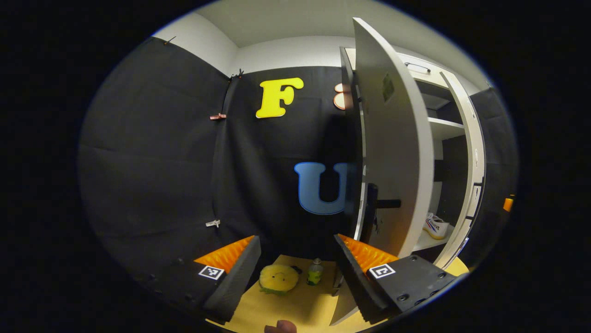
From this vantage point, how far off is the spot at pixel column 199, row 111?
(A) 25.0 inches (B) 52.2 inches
(A)
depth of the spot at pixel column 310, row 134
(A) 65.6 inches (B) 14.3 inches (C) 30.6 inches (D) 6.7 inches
(C)
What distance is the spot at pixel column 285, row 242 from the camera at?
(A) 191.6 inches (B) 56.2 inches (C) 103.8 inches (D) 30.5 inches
(D)
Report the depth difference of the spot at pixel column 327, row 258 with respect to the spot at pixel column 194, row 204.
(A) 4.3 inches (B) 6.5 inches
(B)
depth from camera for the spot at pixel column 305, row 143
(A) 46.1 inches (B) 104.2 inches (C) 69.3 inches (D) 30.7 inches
(D)
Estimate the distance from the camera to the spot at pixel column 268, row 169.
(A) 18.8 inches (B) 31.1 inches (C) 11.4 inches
(B)
